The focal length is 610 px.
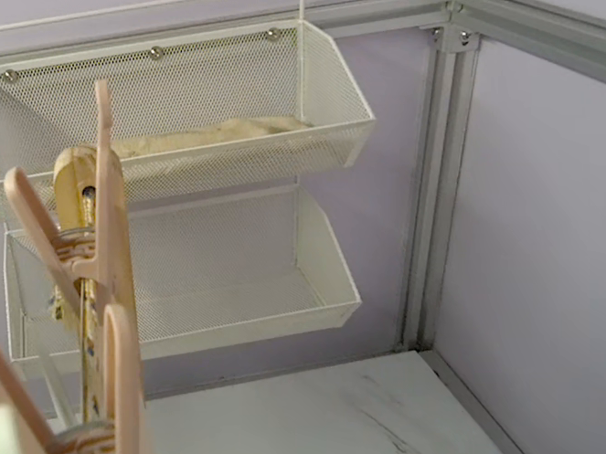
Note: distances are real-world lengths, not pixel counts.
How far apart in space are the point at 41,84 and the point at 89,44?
2.30 inches

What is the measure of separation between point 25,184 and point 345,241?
0.627 meters

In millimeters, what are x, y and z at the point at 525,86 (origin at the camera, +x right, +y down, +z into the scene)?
(187, -123, 659)

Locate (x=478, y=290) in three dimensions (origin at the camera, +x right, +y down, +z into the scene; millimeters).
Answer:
(173, 60, 788)

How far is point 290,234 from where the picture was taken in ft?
2.348

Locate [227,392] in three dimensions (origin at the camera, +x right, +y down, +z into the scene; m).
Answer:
(-0.095, 0.183, 0.765)

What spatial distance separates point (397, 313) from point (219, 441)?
29.0cm

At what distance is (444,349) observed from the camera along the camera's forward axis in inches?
34.41

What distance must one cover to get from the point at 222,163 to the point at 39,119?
7.58 inches

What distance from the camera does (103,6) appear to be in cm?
55.0

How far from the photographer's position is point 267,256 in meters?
0.710

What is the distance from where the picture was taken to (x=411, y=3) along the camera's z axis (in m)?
0.668

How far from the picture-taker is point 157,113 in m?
0.593

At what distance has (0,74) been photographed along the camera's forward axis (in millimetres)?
511

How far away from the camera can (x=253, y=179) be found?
540 millimetres

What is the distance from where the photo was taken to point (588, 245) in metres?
0.636
